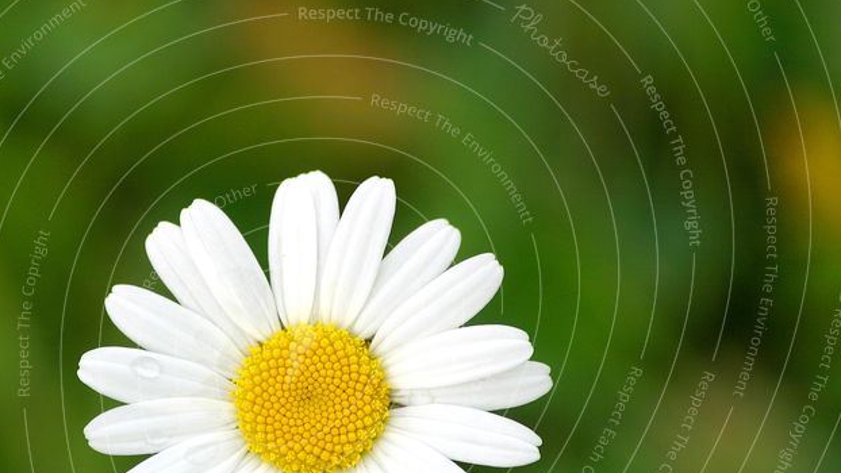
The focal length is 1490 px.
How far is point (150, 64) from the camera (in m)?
0.173
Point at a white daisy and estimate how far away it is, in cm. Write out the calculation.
Position in the image: (310, 399)
Edges: (87, 435), (545, 366)
Apparent size = sqrt((545 - 87)^2 + (435 - 366)^2) = 463 px
Actual size ≈ 4.5 cm
Distance from the camera = focal length * actual size / apparent size = 1490 * 4.5 / 463 = 14.5 cm
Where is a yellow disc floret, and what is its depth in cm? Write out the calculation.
Position in the image: (311, 399)
Edges: (237, 410), (390, 388)
Apparent size = sqrt((390 - 237)^2 + (410 - 388)^2) = 155 px
Actual size ≈ 1.5 cm
Distance from the camera = focal length * actual size / apparent size = 1490 * 1.5 / 155 = 14.4 cm
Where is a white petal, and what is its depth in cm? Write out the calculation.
Position in the image: (487, 389)
Edges: (395, 402), (550, 381)
Apparent size = sqrt((550 - 395)^2 + (402 - 381)^2) = 156 px
Actual size ≈ 1.5 cm
Distance from the camera = focal length * actual size / apparent size = 1490 * 1.5 / 156 = 14.3 cm
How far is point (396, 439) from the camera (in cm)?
14.5
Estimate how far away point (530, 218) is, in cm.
17.0
